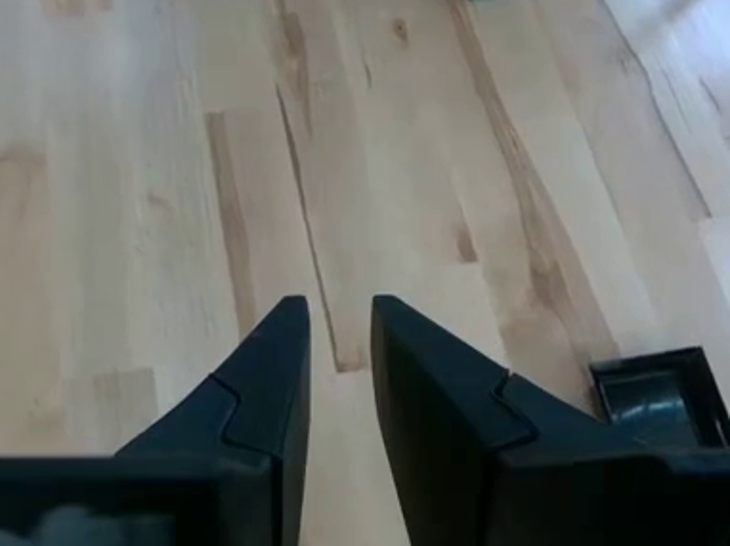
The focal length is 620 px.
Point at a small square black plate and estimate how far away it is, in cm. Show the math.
Pixel: (656, 390)
Opposite edges: (605, 414), (719, 397)
Size in pixels = √((719 - 605)² + (414 - 397)²) = 115 px
Real size ≈ 5.7 cm
Depth = focal length · real size / size in pixels = 620 · 5.7 / 115 = 30.7 cm
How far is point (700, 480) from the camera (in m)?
0.035
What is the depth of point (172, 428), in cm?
6.2
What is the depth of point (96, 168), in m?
0.335
